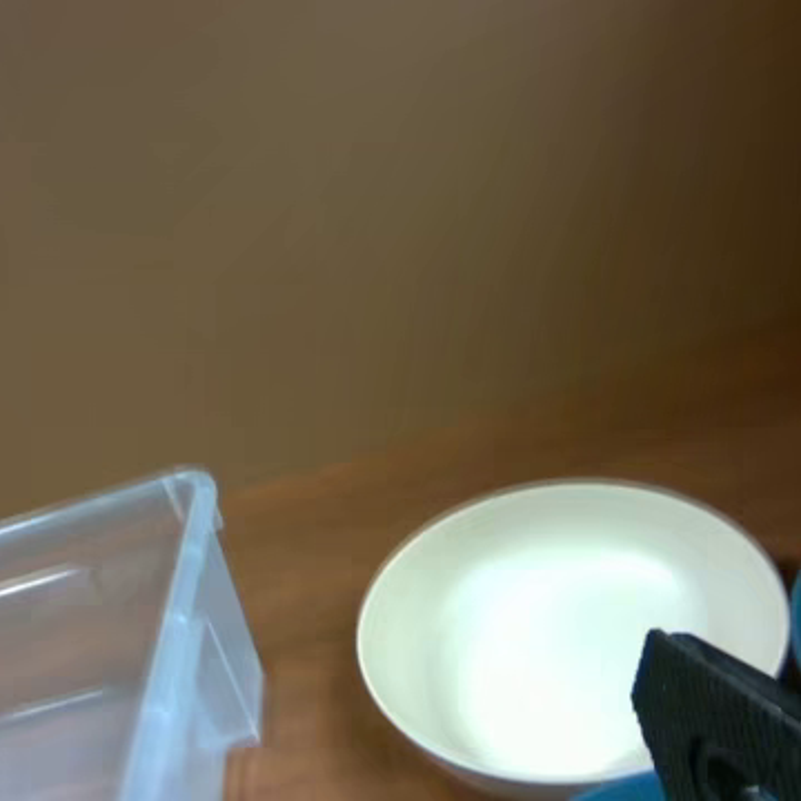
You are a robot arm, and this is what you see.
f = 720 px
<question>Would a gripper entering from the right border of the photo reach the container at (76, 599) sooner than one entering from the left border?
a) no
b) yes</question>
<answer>a)</answer>
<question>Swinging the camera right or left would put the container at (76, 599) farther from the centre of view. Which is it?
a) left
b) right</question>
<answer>b)</answer>
